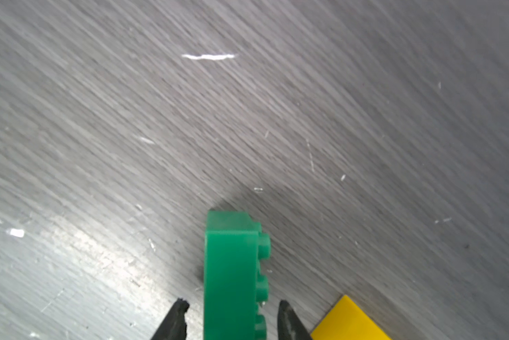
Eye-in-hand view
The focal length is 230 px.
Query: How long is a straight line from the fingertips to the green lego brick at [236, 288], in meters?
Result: 0.027
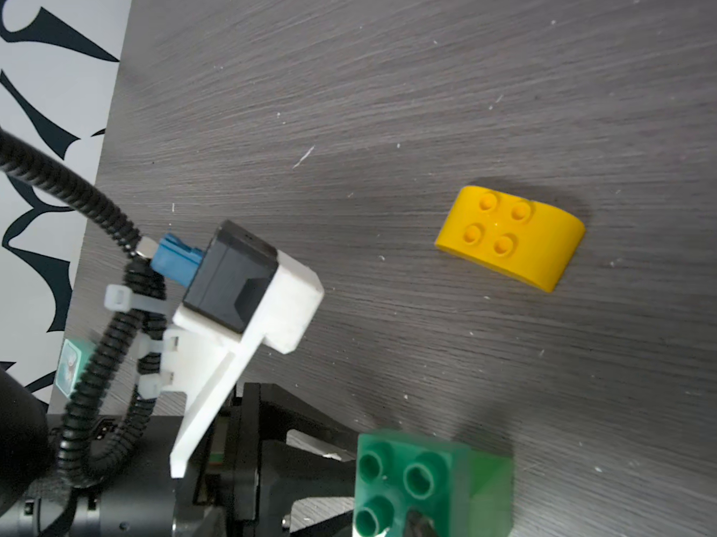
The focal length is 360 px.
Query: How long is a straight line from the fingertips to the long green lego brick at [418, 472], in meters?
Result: 0.033
